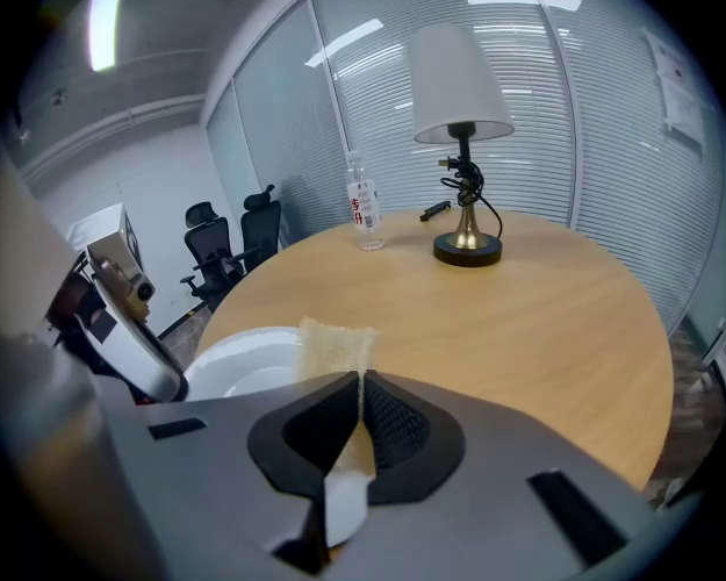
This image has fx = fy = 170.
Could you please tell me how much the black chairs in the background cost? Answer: Sorry, I can't tell from the photo.
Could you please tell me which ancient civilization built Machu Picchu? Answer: Machu Picchu was built by the Inca civilization in the 15th century.
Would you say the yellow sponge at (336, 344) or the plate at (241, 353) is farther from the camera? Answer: My answer is the plate.
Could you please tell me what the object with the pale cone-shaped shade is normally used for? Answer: Lighting up a room.
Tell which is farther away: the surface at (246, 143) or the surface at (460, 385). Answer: It's the surface at (246, 143).
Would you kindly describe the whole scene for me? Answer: A gripper is holding a pale, yellowish piece of material over a round wooden table in what looks like an office. On the table are a white dish, a clear bottle and a lamp with its cord wrapped around it. Behind it are glass partitions with blinds and a couple of black office chairs.
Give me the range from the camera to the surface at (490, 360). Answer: I'd estimate 13.5 centimetres.
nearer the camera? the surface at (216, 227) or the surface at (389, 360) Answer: Going with the surface at (389, 360).
